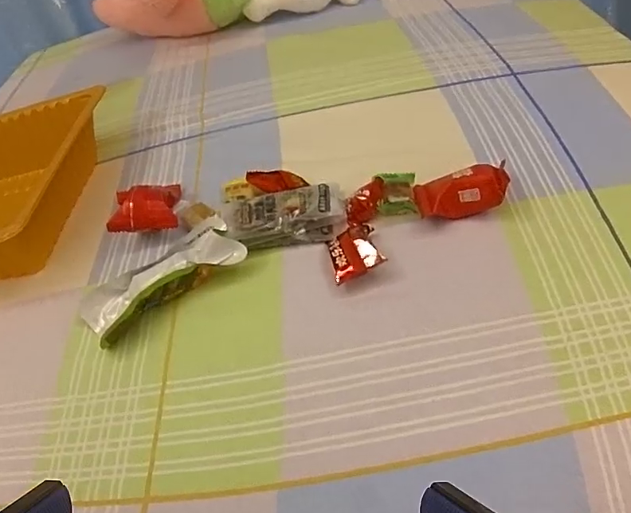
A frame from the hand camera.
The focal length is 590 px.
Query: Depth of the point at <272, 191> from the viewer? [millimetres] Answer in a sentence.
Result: The estimated depth of the point at <272, 191> from the camera is 435 millimetres.
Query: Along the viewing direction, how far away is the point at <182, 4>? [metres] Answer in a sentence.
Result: Relative to the camera, the point at <182, 4> sits at a depth of 0.661 metres.
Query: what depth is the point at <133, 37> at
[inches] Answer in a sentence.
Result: In camera coordinates, the point at <133, 37> has a depth of 31.5 inches.
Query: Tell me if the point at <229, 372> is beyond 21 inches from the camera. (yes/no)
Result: no
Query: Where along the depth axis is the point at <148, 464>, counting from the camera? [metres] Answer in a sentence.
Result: The point at <148, 464> sits 0.300 metres from the camera.
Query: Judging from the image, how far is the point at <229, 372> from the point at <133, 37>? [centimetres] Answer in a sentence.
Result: Going straight from the point at <229, 372> to the point at <133, 37> covers 64.0 centimetres.
